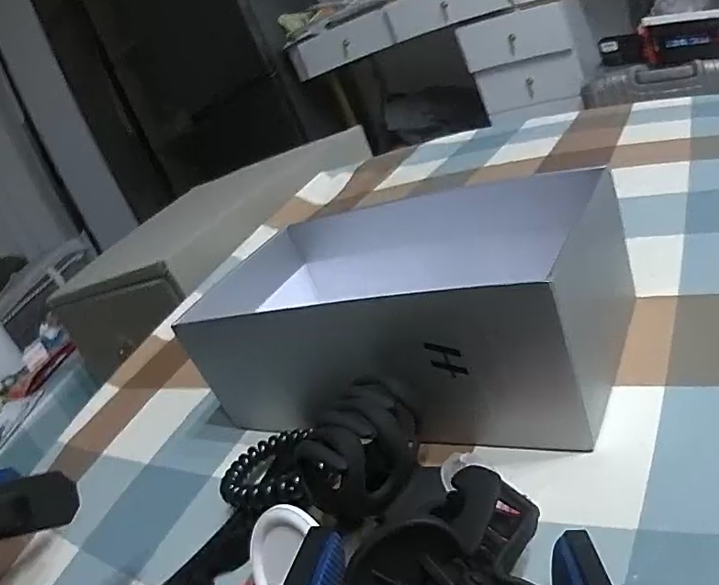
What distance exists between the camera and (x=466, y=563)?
0.337 feet

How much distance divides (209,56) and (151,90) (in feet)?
1.489

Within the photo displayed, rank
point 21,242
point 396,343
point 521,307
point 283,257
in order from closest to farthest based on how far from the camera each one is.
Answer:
point 521,307, point 396,343, point 283,257, point 21,242

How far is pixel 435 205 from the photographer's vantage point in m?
0.260

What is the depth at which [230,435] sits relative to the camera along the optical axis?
0.274 metres

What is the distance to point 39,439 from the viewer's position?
80.1cm

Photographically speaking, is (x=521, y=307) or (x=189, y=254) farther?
(x=189, y=254)

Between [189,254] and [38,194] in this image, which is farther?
[38,194]

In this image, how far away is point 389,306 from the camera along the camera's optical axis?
177mm

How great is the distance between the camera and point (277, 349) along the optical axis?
220 millimetres

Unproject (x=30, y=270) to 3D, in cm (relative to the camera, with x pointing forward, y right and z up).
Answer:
(181.8, -119.8, 13.3)

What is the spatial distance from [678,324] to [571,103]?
5.209ft

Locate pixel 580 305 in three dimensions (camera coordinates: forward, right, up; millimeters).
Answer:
(162, 66, -3)

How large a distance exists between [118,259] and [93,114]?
2.413 m

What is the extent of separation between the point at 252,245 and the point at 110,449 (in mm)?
289

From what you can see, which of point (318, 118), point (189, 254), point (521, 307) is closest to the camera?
point (521, 307)

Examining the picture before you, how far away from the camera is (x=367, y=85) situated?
7.526 feet

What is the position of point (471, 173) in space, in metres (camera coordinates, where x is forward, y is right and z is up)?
(0.505, 0.099, 0.111)

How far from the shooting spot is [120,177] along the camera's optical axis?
2.807 meters

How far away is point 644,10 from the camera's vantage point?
5.014ft

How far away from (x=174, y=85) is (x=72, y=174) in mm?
1100

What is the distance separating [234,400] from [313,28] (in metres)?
1.902

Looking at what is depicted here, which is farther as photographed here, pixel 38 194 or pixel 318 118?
pixel 38 194
